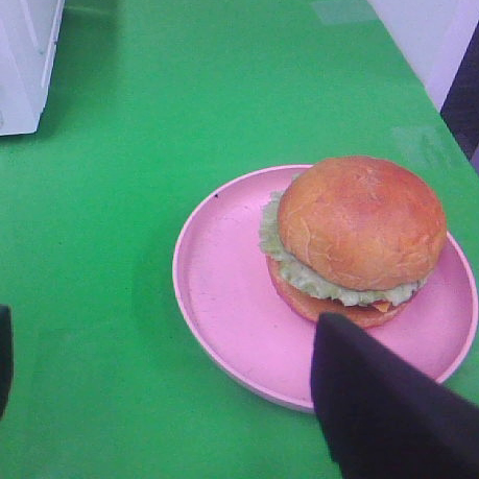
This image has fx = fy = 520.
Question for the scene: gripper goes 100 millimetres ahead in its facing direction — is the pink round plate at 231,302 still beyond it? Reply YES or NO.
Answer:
YES
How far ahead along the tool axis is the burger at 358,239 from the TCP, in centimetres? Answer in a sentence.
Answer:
Along the tool axis, the burger at 358,239 sits beyond the tool tip by 17.9 centimetres.
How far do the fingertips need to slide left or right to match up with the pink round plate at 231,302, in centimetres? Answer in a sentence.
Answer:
With respect to the gripper tips, the lateral displacement of the pink round plate at 231,302 is 5.2 centimetres right.
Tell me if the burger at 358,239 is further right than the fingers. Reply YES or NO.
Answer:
YES
